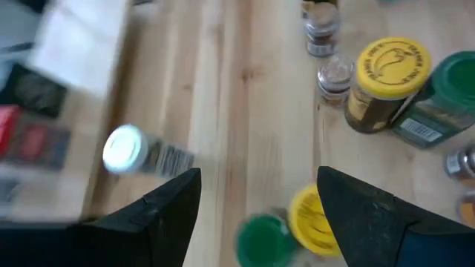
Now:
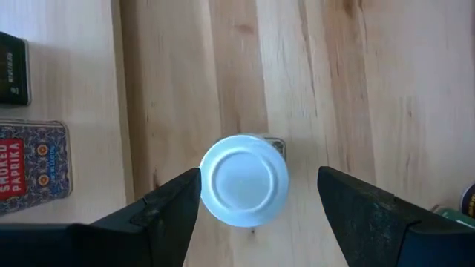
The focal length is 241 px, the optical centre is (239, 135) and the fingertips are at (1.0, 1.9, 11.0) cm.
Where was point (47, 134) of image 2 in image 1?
[60, 133]
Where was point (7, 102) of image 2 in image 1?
[46, 114]
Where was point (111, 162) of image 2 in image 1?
[88, 153]
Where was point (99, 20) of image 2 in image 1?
[104, 80]
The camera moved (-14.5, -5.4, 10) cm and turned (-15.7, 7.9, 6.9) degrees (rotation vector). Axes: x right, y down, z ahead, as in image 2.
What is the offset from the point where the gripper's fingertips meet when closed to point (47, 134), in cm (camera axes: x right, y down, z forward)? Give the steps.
In image 1: (60, 133)
Lens distortion: small
Corrected for the turn = (60, 133) rotated by (15.7, -7.9, -6.9) degrees = (-8, 88)
Parallax in x = -8 - 47 = -55 px
Pixels from centre = -8 - 239 = -247 px
Depth = (focal length * move right - pixels from centre * move ahead) / parallax = (241 * (-14.5) - (-247) * 10) / (-55) = (-3494.5 - (-2470)) / (-55) = -1024.5 / (-55) = 18.6 cm
Right of the camera ~ -15.0 cm
Down from the camera ~ -0.1 cm
Offset = (right, down, depth) - fingertips = (-15.0, -0.1, 18.6) - (1.0, 1.9, 11.0) = (-16.0, -2.0, 7.6) cm
Is that point where the fingertips would close? no
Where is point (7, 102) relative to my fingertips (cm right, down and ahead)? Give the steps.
In image 1: (46, 114)
Lens distortion: small
Corrected for the turn = (46, 114) rotated by (15.7, -7.9, -6.9) degrees = (-35, 67)
Parallax in x = -35 - 7 = -42 px
Pixels from centre = -35 - 239 = -274 px
Depth = (focal length * move right - pixels from centre * move ahead) / parallax = (241 * (-14.5) - (-274) * 10) / (-42) = (-3494.5 - (-2740)) / (-42) = -754.5 / (-42) = 18.0 cm
Right of the camera ~ -17.6 cm
Down from the camera ~ -2.5 cm
Offset = (right, down, depth) - fingertips = (-17.6, -2.5, 18.0) - (1.0, 1.9, 11.0) = (-18.6, -4.4, 7.0) cm
Is that point where the fingertips would close? no
